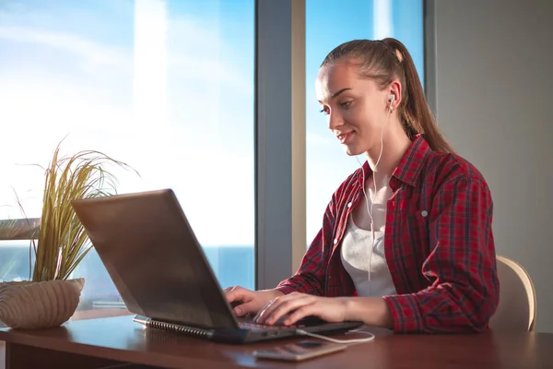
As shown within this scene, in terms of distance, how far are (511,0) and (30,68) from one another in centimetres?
282

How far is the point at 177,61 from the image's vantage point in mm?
2418

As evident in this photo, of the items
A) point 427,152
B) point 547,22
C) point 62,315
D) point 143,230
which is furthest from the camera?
point 547,22

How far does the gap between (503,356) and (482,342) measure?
6.1 inches

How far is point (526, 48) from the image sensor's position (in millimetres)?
3676

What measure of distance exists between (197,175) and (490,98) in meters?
2.10

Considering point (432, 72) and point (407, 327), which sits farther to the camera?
point (432, 72)

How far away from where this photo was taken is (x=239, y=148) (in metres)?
2.63

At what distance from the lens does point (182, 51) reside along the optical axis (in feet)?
8.03

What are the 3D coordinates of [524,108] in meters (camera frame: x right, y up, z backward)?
(1.38, 0.42, -3.67)

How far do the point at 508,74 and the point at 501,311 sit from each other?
2.45 meters

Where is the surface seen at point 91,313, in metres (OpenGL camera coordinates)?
(-0.58, -0.40, -2.07)

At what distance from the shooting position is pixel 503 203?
3736mm

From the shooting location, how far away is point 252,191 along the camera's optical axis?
8.78ft

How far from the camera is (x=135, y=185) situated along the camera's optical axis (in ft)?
7.20

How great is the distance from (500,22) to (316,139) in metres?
1.55

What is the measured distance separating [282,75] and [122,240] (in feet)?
4.97

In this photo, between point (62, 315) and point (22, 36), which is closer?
point (62, 315)

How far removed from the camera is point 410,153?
169cm

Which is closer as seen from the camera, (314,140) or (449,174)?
(449,174)

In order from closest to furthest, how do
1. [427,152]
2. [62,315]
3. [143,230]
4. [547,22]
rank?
[143,230], [62,315], [427,152], [547,22]

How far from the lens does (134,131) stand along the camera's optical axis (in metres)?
2.21

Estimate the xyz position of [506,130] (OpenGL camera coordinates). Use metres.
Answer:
(1.30, 0.31, -3.72)
